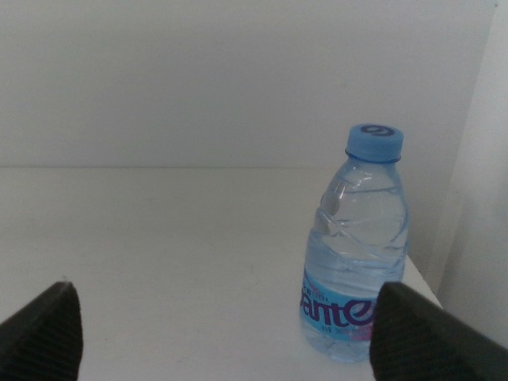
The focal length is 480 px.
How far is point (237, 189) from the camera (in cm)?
58.0
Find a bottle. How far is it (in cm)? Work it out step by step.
Pixel: (356, 252)
Opposite edges: (339, 360), (376, 124)
Size in pixels = √((376 - 339)² + (360 - 124)²) = 239 px
Physical size ≈ 16.3 cm
Distance = focal length · physical size / size in pixels = 480 · 16.3 / 239 = 32.7 cm
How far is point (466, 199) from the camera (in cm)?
60.1
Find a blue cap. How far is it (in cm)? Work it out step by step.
Pixel: (375, 141)
Opposite edges: (349, 139), (401, 147)
Size in pixels = √((401 - 349)² + (147 - 139)²) = 53 px
Physical size ≈ 2.9 cm
Distance = focal length · physical size / size in pixels = 480 · 2.9 / 53 = 26.3 cm
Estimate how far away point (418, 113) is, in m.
0.605
